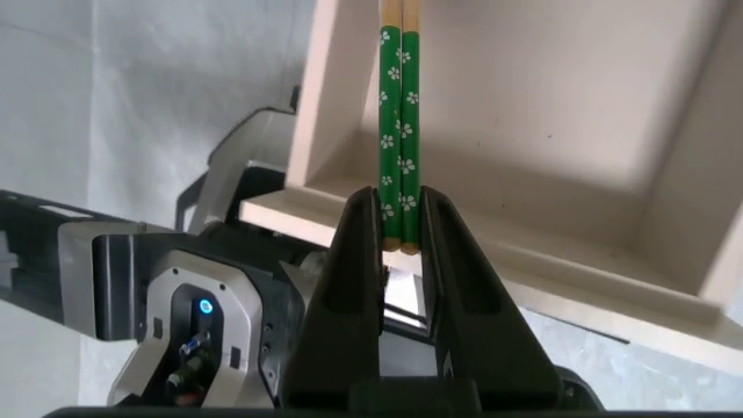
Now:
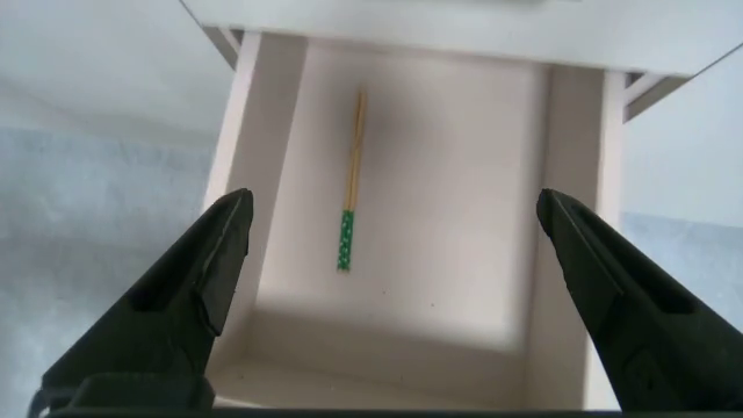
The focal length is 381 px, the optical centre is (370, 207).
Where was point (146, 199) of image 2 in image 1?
[243, 28]
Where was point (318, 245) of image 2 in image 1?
[428, 65]
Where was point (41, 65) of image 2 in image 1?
out of view
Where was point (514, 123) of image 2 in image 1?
out of view
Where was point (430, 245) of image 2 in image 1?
[558, 68]
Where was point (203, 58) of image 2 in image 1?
out of view
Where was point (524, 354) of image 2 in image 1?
[647, 196]
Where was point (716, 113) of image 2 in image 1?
out of view
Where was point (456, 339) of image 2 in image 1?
[571, 174]
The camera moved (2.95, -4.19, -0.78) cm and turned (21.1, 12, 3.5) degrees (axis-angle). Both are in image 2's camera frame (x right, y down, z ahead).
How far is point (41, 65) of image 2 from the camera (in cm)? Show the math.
Same point in image 1: out of view, so can't triangulate
Depth by eye ≈ 44.4 cm
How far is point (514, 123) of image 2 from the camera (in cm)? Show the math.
Same point in image 1: out of view, so can't triangulate
Depth by eye ≈ 46.0 cm
